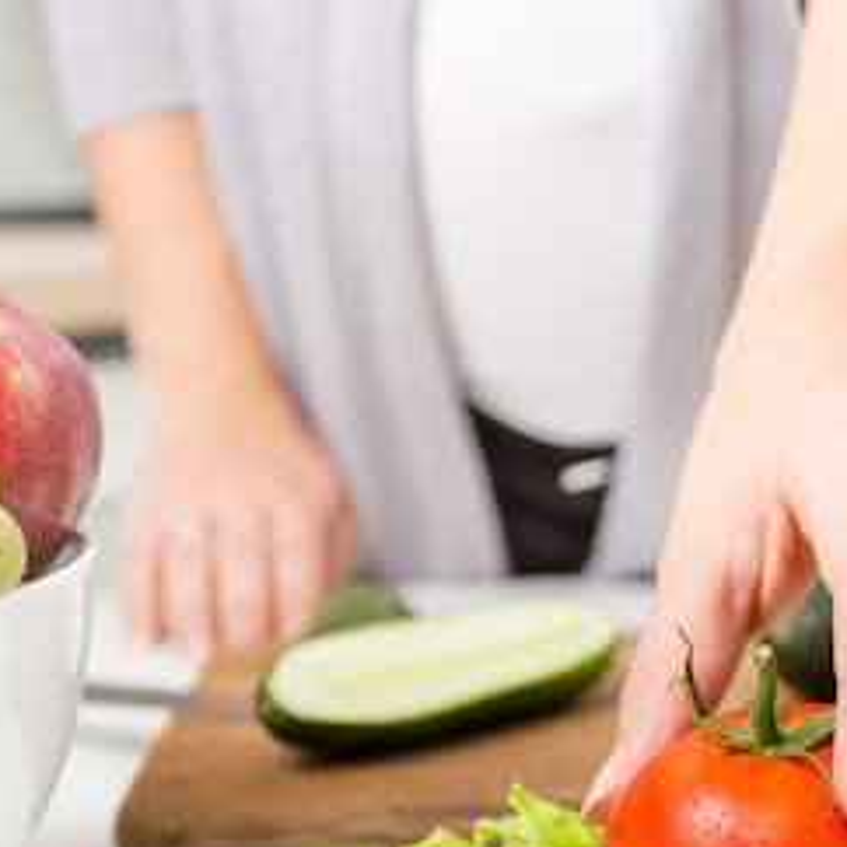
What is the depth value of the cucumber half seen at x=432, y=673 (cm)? It's roughly 97 centimetres from the lens.
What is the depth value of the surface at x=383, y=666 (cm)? It's roughly 97 centimetres from the lens.
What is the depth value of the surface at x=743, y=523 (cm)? It's roughly 80 centimetres from the lens.
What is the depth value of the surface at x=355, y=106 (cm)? It's roughly 128 centimetres from the lens.
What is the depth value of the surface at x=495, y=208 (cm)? It's roughly 130 centimetres from the lens.
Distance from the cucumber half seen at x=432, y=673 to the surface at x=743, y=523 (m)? Around 0.20 metres.
